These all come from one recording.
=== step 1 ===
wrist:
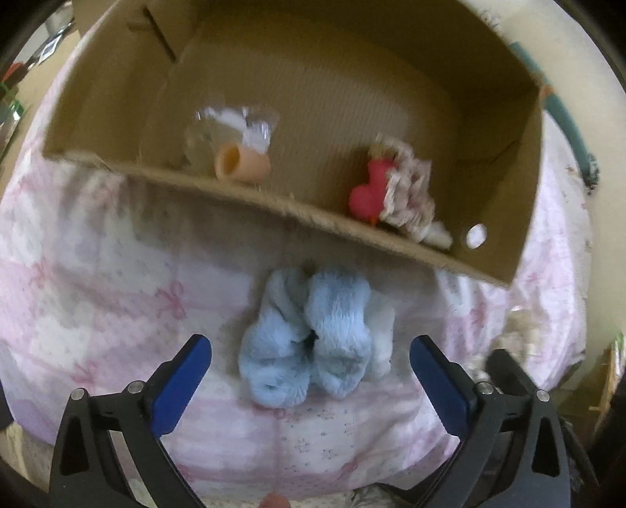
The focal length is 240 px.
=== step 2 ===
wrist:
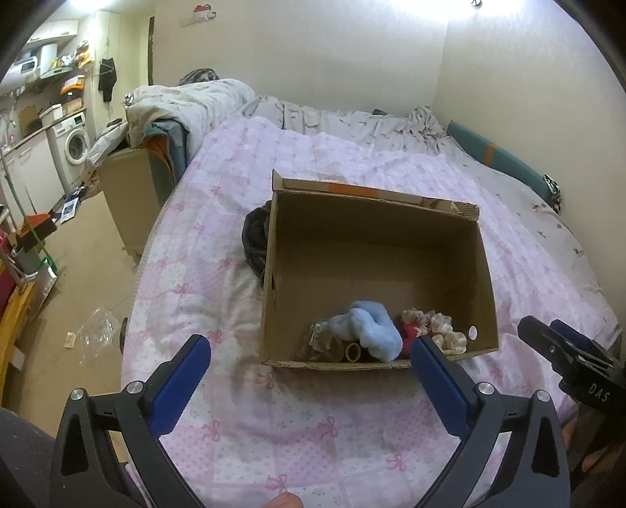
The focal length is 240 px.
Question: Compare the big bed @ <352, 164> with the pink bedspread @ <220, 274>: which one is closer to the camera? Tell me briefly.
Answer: It's the pink bedspread.

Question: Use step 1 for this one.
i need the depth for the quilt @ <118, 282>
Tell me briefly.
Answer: The depth is 11.6 cm.

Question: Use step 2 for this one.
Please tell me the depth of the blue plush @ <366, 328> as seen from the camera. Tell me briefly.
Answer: Looks like 23.4 cm.

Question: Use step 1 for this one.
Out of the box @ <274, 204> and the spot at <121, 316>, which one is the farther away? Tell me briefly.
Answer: The spot at <121, 316> is the farther one.

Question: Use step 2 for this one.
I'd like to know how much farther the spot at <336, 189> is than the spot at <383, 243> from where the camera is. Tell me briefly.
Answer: I'd say 7.3 cm.

